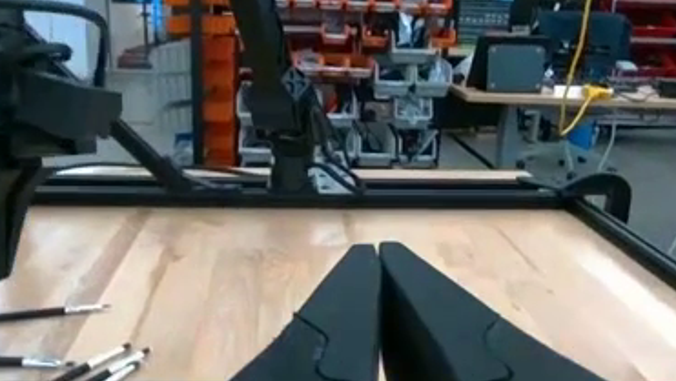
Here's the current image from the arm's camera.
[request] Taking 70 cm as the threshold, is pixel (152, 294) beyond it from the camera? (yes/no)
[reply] No.
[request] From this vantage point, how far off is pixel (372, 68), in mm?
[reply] 2208 mm.
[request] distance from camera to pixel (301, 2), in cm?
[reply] 218.4 cm.
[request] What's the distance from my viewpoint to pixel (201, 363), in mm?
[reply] 430 mm.
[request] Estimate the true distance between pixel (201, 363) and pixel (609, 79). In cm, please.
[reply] 260.2 cm.
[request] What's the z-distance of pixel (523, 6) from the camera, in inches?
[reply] 178.7 in.
